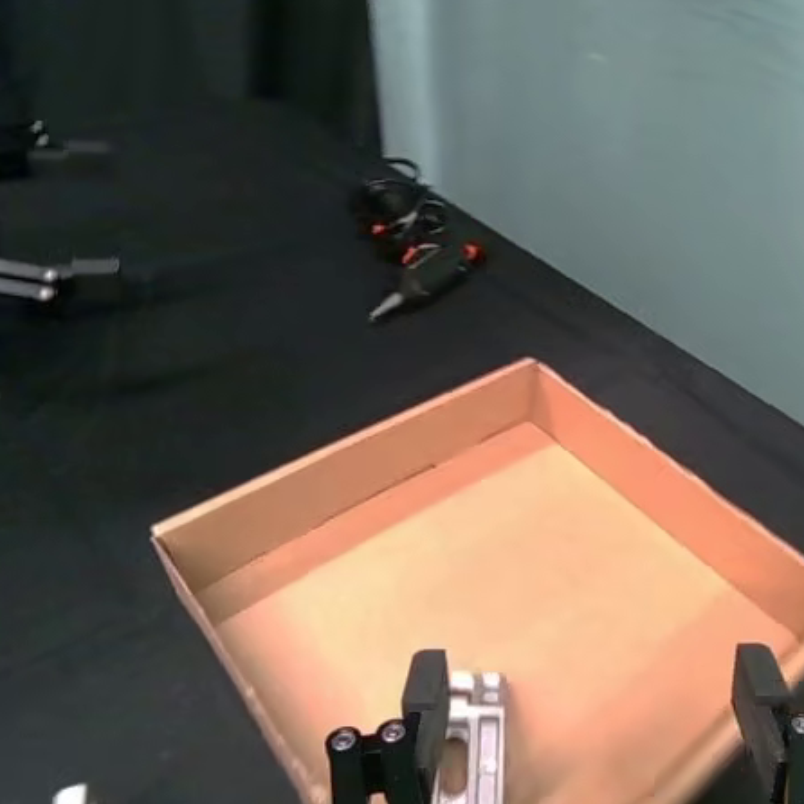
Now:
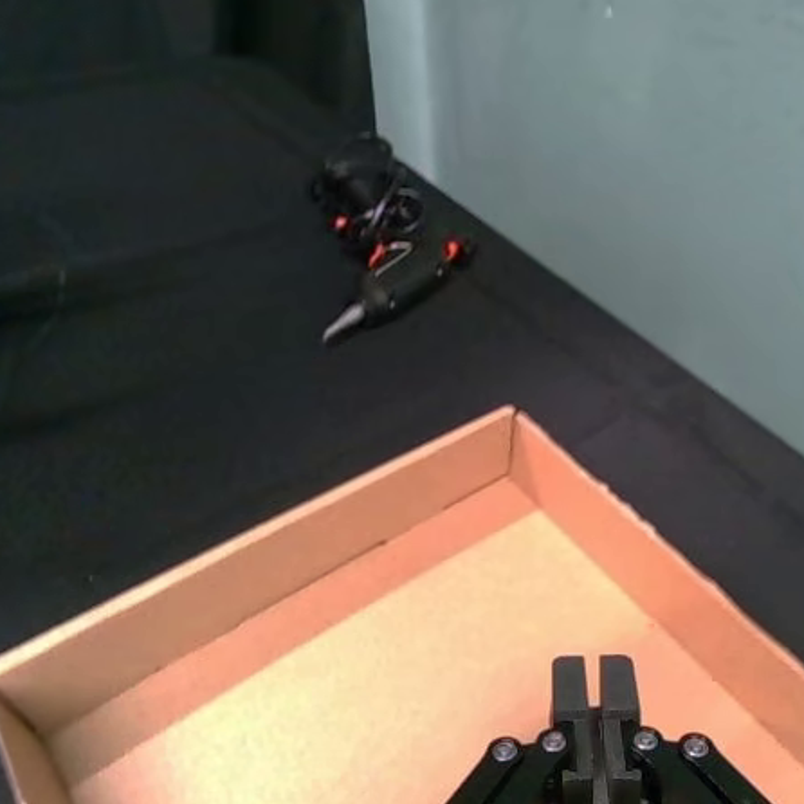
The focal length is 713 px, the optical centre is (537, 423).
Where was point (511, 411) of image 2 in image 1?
[532, 361]
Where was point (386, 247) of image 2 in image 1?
[417, 248]
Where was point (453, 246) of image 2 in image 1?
[472, 248]
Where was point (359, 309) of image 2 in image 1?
[399, 296]
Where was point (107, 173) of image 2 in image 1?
[171, 195]
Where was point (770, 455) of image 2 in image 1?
[742, 404]
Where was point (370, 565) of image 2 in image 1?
[424, 481]
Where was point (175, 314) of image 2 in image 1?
[244, 303]
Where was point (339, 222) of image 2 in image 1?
[376, 228]
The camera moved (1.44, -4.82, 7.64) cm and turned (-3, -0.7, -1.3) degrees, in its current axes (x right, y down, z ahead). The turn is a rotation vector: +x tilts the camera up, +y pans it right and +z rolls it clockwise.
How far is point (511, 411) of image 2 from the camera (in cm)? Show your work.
In image 1: (532, 361)
Lens distortion: small
With the camera's turn undone = (532, 361) rotated by (3, 0.7, 1.3) degrees = (543, 323)
Shift in y = 323 - 411 = -88 px
Pixels from centre = 323 - 423 = -100 px
Depth = (focal length * move down - pixels from centre * move ahead) / shift = (713 * (-4.82) - (-100) * 7.64) / (-88) = (-3436.66 - (-764)) / (-88) = -2672.66 / (-88) = 30.4 cm
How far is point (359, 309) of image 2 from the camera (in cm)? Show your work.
In image 1: (399, 296)
Lens distortion: small
With the camera's turn undone = (399, 296) rotated by (3, 0.7, 1.3) degrees = (410, 254)
Shift in y = 254 - 309 = -55 px
Pixels from centre = 254 - 423 = -169 px
Depth = (focal length * move down - pixels from centre * move ahead) / shift = (713 * (-4.82) - (-169) * 7.64) / (-55) = (-3436.66 - (-1291.16)) / (-55) = -2145.5 / (-55) = 39.0 cm
